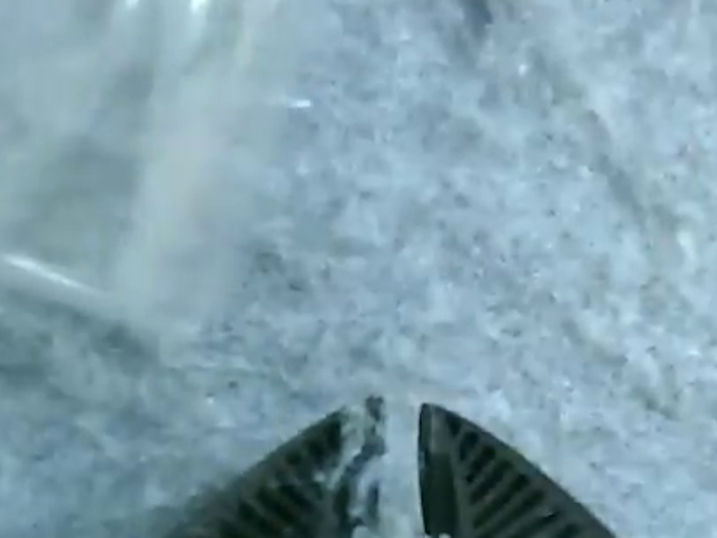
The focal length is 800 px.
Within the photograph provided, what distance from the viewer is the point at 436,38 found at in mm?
137

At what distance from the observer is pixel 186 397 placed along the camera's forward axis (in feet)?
0.428

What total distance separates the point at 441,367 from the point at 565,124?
48mm

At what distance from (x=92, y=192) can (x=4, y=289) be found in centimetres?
2.0

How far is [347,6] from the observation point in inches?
5.41

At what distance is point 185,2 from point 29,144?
0.033 m

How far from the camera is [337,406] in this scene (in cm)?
13.2

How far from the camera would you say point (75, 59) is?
0.442ft

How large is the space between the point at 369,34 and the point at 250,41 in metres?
0.020

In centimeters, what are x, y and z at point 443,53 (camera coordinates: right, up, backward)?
(1.5, 3.7, -13.7)

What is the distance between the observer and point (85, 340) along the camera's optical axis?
0.428ft

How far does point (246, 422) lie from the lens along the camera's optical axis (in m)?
0.130

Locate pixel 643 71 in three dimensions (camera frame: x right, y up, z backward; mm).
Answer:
(51, 35, -138)

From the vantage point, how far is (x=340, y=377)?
13.2 cm

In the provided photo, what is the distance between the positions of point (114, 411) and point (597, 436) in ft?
0.257

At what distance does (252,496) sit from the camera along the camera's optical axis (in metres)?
0.102

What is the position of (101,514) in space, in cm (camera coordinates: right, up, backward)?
(-3.9, -3.8, -12.8)

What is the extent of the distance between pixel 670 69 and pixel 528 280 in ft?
0.153
